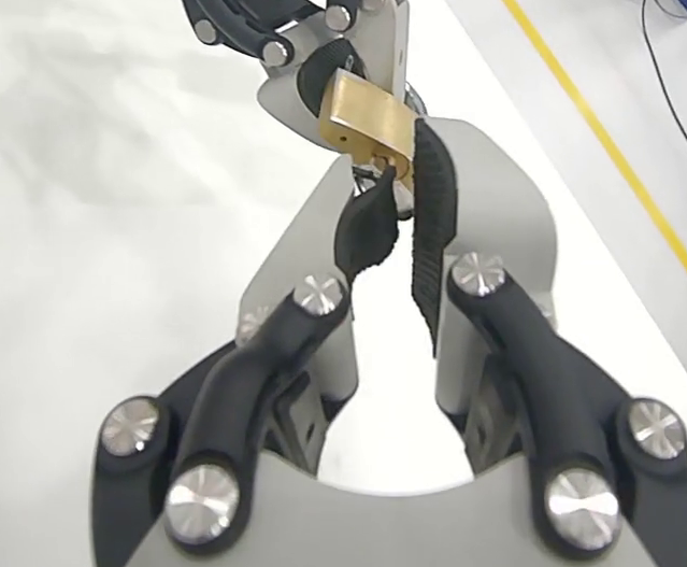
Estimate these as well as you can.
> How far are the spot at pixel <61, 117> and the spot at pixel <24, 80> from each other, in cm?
I get 3.1cm.
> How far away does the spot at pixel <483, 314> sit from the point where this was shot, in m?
Looks like 0.083m.
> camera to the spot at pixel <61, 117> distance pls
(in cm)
Roughly 28.5cm.
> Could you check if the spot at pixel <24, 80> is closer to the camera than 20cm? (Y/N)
N
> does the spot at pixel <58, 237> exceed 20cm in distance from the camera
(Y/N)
Y
